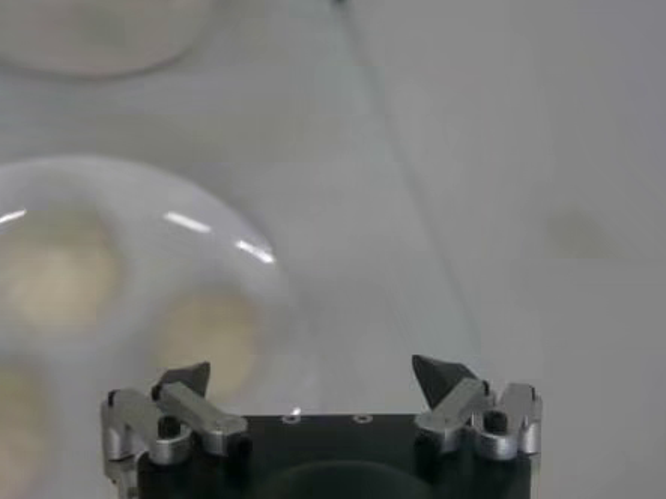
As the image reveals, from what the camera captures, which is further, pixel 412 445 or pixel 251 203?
pixel 251 203

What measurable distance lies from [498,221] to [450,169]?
0.244ft

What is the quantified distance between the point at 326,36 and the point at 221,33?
135 mm

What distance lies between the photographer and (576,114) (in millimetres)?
407

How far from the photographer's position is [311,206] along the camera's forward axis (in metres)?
0.484

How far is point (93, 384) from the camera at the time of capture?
1.069 ft

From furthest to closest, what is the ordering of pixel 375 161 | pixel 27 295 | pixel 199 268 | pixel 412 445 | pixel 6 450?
1. pixel 375 161
2. pixel 199 268
3. pixel 27 295
4. pixel 6 450
5. pixel 412 445

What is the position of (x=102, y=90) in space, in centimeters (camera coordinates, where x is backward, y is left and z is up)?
(-40.7, 19.7, 13.5)

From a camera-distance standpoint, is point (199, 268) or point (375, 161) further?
point (375, 161)

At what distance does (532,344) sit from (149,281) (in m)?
0.352

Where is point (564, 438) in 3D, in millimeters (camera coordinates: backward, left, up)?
(-472, -213, -175)

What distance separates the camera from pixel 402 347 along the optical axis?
1.584 ft

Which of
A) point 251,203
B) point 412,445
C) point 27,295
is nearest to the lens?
point 412,445

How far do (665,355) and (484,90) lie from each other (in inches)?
10.34

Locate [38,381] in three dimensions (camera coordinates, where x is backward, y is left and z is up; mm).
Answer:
(-308, 194, -87)

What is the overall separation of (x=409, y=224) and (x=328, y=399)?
0.704 feet

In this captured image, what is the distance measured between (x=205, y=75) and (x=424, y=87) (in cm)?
22.2

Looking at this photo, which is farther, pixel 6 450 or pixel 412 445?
pixel 6 450

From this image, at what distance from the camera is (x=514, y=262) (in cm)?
47.8

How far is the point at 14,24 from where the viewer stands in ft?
1.123

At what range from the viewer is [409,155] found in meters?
0.554

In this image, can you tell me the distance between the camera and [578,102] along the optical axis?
404 mm

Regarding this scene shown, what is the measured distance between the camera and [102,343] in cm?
33.7
